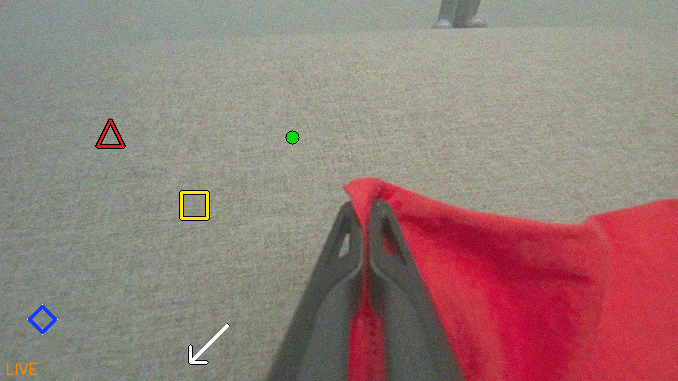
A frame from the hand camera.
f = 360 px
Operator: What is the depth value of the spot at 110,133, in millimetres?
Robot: roughly 182 millimeters
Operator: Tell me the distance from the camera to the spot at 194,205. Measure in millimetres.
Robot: roughly 150 millimeters
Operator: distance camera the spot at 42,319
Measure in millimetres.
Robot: roughly 119 millimeters
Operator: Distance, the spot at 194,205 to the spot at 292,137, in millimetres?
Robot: roughly 56 millimeters
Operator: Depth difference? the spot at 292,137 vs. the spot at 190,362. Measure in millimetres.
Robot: roughly 67 millimeters
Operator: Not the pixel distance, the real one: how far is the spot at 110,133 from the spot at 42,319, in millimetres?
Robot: roughly 97 millimeters
